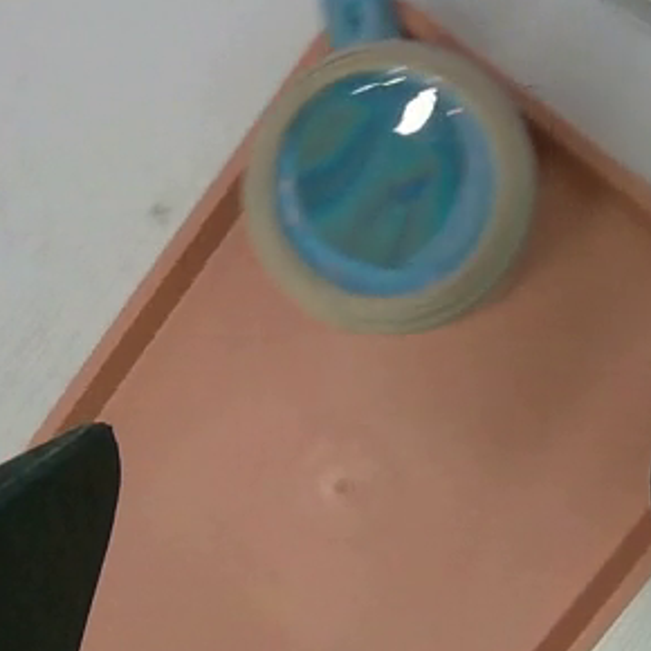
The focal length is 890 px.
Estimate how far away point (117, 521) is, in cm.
38.6
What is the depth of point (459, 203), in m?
0.24
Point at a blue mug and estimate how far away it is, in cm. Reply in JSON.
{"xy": [389, 187], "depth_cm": 24.8}
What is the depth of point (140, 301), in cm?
35.9
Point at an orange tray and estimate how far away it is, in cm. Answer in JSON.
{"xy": [384, 535], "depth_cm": 37.1}
